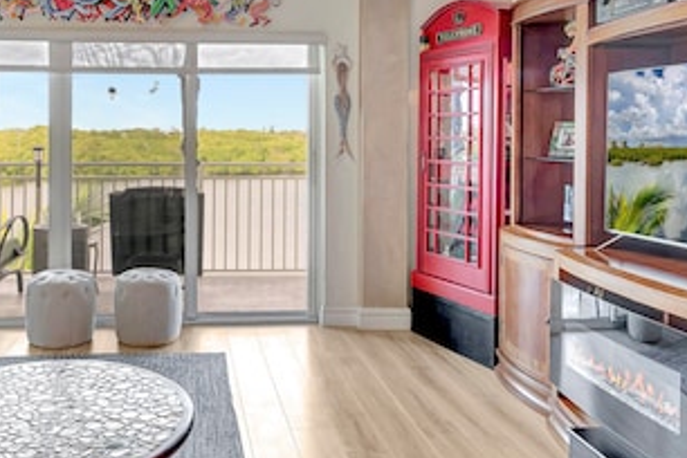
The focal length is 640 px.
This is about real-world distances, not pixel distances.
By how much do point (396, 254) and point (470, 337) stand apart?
739 millimetres

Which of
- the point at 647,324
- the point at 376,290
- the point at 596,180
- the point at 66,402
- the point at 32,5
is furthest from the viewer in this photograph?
the point at 376,290

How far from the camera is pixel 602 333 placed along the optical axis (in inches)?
109

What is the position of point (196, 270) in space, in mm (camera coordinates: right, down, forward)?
(-1023, 275, 4365)

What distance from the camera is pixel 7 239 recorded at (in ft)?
13.1

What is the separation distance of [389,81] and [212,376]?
2.18 meters

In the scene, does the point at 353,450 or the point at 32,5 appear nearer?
the point at 353,450

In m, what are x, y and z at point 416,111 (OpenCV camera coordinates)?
(0.46, -0.80, 4.35)

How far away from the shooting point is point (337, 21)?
421 centimetres

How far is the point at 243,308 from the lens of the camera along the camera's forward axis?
4.54 metres

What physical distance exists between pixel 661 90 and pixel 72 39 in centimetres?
322

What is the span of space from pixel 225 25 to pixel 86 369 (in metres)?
2.56

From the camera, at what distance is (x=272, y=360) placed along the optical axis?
12.4 ft

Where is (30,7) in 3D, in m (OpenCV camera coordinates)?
(-2.01, -1.41, 3.69)

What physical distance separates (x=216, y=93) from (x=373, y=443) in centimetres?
241

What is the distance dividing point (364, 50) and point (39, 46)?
217 cm

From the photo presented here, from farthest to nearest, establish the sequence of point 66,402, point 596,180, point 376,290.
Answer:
point 376,290, point 596,180, point 66,402

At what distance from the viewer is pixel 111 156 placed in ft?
13.4

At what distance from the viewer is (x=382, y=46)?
4.25m

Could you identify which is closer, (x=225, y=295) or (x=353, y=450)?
(x=353, y=450)

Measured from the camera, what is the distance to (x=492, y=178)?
3800 millimetres

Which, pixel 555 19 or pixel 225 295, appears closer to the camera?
pixel 555 19

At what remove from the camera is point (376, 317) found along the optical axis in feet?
14.7
